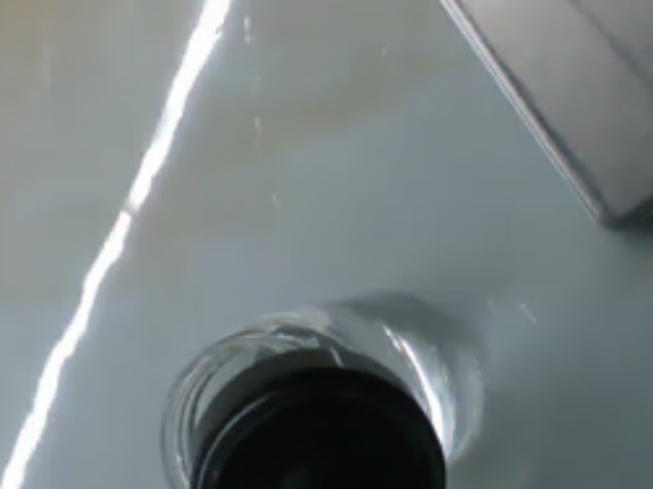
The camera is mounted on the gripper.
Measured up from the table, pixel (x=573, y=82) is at 1.5 centimeters.
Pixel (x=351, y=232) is 0.0 centimeters above the table.
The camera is 37.1 centimeters above the table.
